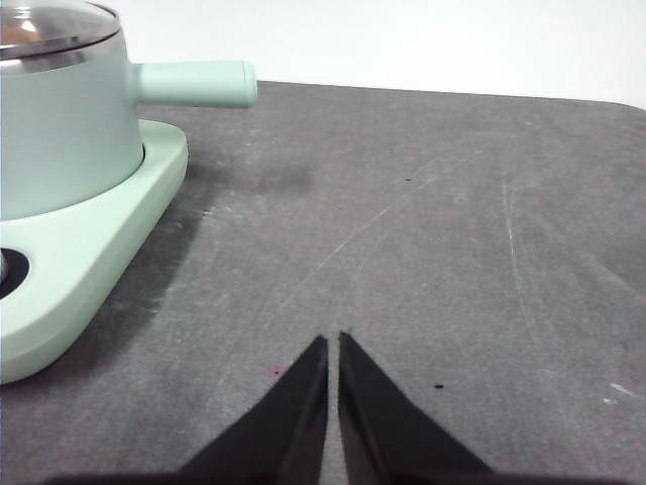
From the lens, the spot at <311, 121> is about 56 centimetres away.
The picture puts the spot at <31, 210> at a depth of 26 centimetres.
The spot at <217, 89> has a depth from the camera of 31 centimetres.
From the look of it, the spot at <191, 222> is 37 centimetres from the camera.
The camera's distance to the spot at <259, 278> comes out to 32 centimetres.
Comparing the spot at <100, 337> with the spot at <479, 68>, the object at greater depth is the spot at <479, 68>.
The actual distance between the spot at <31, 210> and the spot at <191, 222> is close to 12 centimetres.
